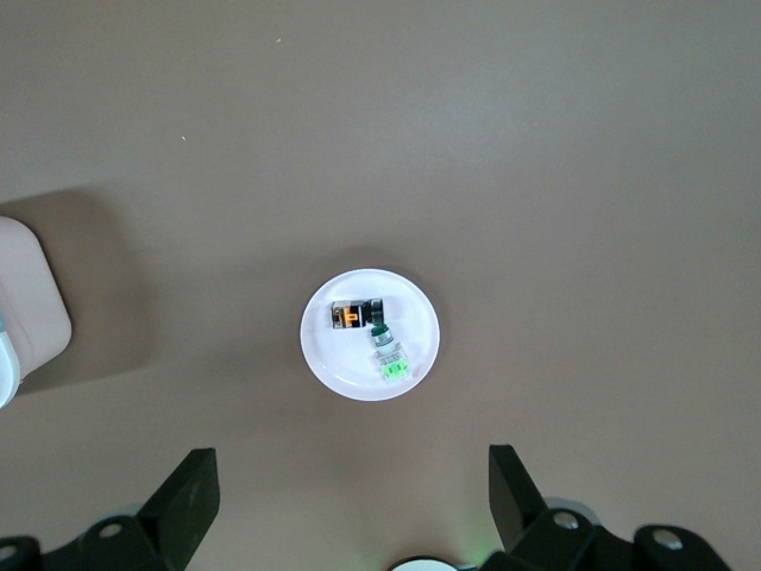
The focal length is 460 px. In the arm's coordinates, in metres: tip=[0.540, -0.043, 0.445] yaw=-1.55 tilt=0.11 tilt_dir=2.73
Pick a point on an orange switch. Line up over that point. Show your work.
Orange switch: pixel (356, 313)
Where the gripper would land: (388, 257)
Gap right in the picture: about -0.039 m
Gap up in the picture: about -0.065 m
Picture right, in the arm's axes = (cos(yaw), sin(yaw)) = (cos(-1.55), sin(-1.55)) = (0.021, -1.000)
Picture up, in the arm's axes = (-sin(yaw), cos(yaw)) = (1.000, 0.021)
Move = gap right * picture right + gap up * picture up = -0.039 * (0.021, -1.000) + (-0.065) * (1.000, 0.021) = (-0.066, 0.038) m
New position = tip + move = (0.540, -0.043) + (-0.066, 0.038) = (0.474, -0.005) m
Length of the move = sqrt((-0.066)^2 + 0.038^2) = 0.076 m
Lined up to begin with (within 0.02 m)? 0.076 >= 0.02, so no
